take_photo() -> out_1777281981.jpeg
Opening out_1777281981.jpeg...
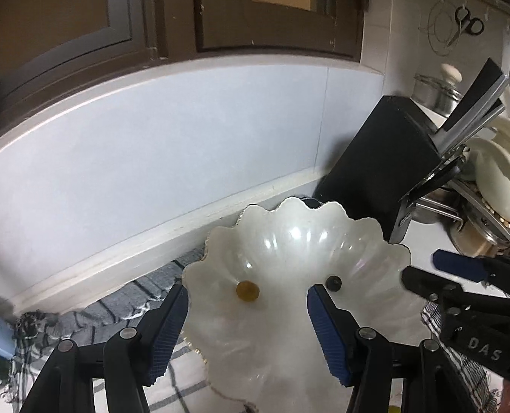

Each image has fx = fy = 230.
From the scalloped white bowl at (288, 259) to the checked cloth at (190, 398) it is 8.7 in.
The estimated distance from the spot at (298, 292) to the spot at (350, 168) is 7.5 in.
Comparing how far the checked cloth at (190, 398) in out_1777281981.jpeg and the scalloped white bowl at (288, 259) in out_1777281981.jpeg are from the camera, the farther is the scalloped white bowl.
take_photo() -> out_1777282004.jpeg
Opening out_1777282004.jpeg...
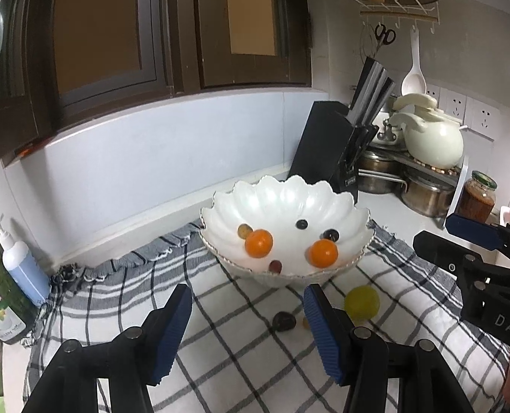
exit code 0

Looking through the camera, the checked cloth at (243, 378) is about 8.1 in away.
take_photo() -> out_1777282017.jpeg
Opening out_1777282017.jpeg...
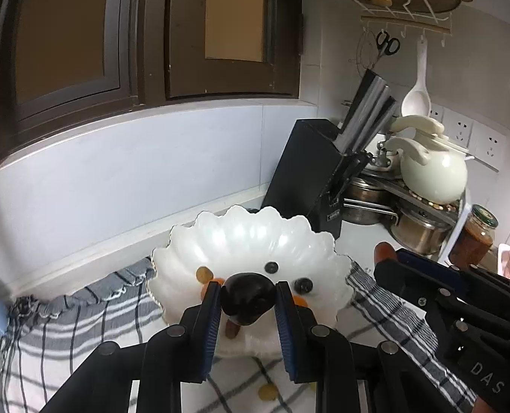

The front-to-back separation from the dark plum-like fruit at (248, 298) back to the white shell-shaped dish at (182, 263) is 9.7 in.
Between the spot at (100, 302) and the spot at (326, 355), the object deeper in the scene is the spot at (100, 302).
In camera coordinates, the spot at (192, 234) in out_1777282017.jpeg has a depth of 14.9 in.
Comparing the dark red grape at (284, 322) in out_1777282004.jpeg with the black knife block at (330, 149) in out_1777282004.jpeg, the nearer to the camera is the dark red grape.
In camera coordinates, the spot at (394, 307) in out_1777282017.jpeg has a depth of 12.1 in.
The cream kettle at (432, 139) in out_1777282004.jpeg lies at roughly 14.6 in from the camera.
